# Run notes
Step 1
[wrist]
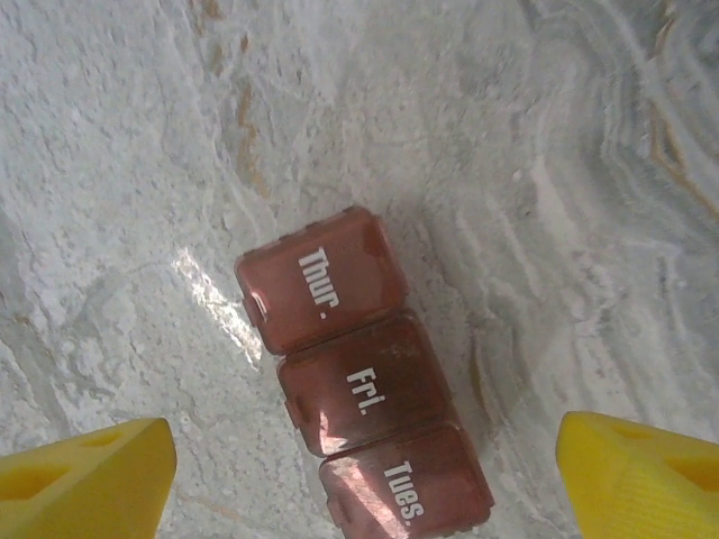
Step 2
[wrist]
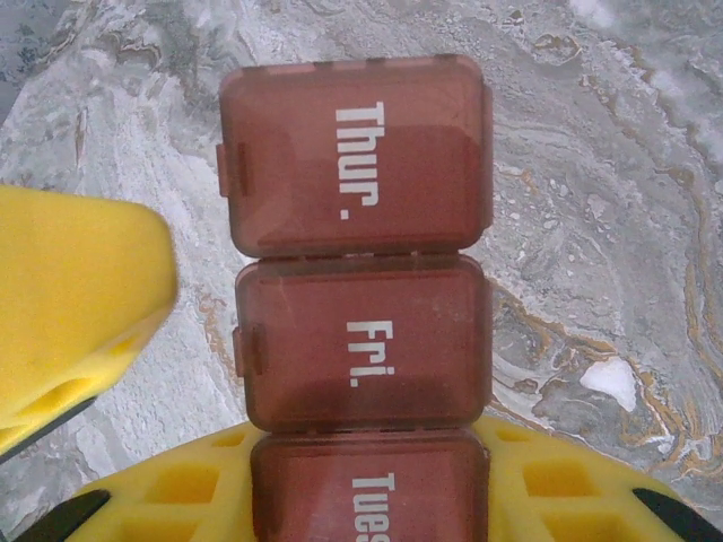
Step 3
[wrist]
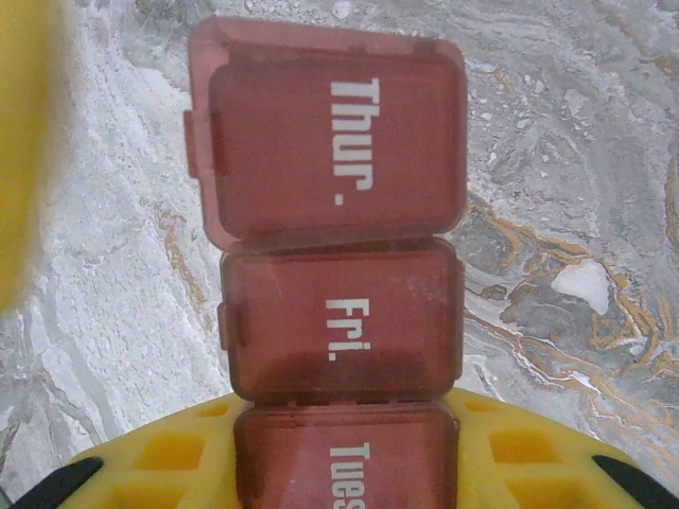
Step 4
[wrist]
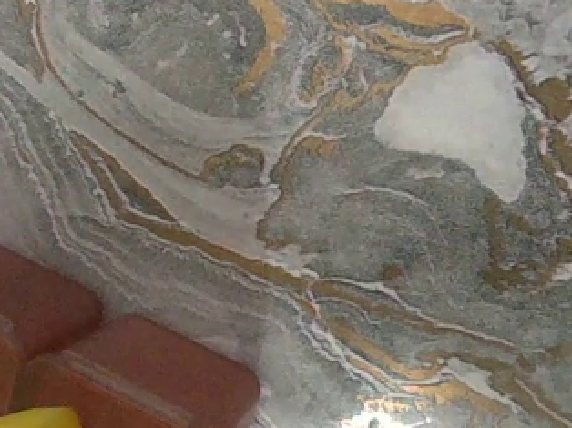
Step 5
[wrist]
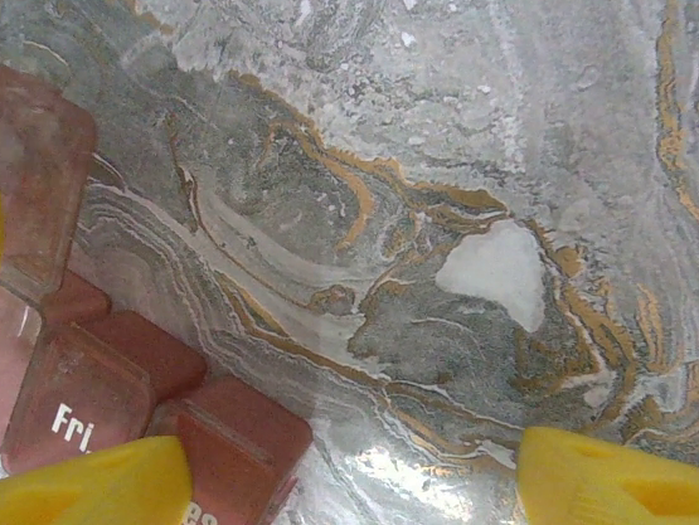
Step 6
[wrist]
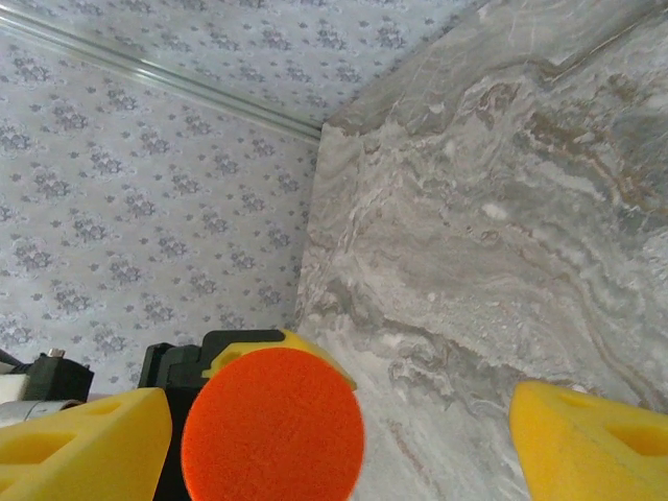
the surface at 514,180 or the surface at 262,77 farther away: the surface at 262,77
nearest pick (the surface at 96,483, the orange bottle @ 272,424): the surface at 96,483
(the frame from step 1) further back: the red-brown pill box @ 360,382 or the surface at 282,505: the surface at 282,505
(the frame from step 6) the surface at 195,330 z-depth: 73 centimetres
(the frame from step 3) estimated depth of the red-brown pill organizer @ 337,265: 7 centimetres
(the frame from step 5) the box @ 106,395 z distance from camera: 10 centimetres
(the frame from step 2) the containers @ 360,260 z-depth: 7 centimetres
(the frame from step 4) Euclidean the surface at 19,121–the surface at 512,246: 8 centimetres
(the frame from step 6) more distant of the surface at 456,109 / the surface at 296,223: the surface at 296,223
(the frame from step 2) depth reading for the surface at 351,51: 27 centimetres
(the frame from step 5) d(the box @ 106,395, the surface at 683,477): 10 centimetres
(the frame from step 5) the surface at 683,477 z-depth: 7 centimetres
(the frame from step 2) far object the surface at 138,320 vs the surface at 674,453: the surface at 674,453
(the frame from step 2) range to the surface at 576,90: 21 centimetres
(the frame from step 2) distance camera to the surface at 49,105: 38 centimetres
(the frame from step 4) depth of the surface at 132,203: 11 centimetres
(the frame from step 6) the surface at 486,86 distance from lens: 44 centimetres
